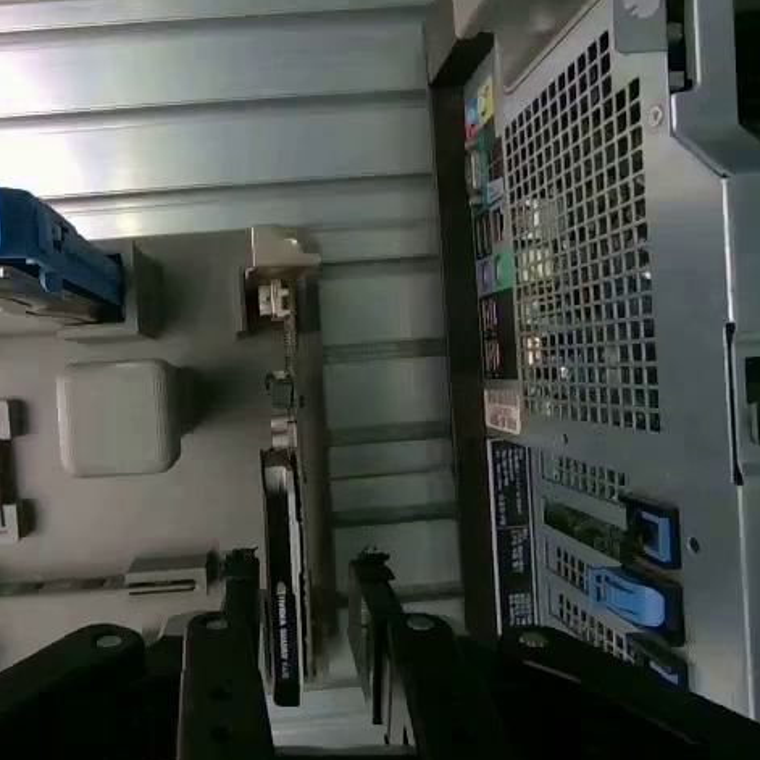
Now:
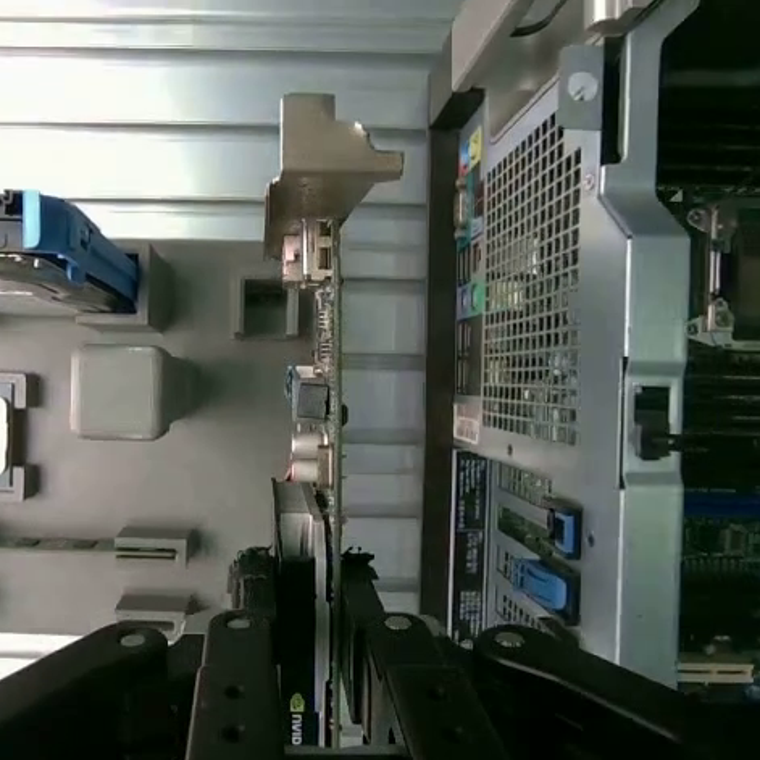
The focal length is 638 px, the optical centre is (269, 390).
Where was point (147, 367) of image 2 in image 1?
[148, 383]
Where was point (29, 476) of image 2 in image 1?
[23, 514]
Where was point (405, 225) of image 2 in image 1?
[408, 197]
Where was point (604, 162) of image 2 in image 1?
[673, 90]
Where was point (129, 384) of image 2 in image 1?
[128, 410]
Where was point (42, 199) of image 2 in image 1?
[0, 192]
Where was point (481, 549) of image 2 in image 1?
[527, 546]
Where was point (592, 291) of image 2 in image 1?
[674, 247]
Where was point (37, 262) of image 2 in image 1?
[3, 271]
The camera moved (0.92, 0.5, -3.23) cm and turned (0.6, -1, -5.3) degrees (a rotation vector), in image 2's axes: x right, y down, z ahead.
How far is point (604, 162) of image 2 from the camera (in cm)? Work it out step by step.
In image 1: (673, 90)
Lens distortion: small
With the camera's turn undone = (673, 90) rotated by (-0.6, 1, 5.3) degrees = (713, 134)
Parallax in x = 713 - 604 = 109 px
Pixels from centre = 713 - 269 = 444 px
Depth = (focal length × move right - pixels from centre × move ahead) / parallax = (638 × 0.92 - 444 × (-3.23)) / 109 = (586.96 - (-1434.12)) / 109 = 2021.08 / 109 = 18.5 cm
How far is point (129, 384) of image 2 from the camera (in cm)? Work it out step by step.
In image 1: (128, 410)
Lens distortion: small
With the camera's turn undone = (128, 410) rotated by (-0.6, 1, 5.3) degrees = (138, 404)
Parallax in y = 404 - 384 = 20 px
Pixels from centre = 404 - 390 = 14 px
Depth = (focal length × move down - pixels from centre × move ahead) / parallax = (638 × 0.5 - 14 × (-3.23)) / 20 = (319 - (-45.22)) / 20 = 364.22 / 20 = 18.2 cm
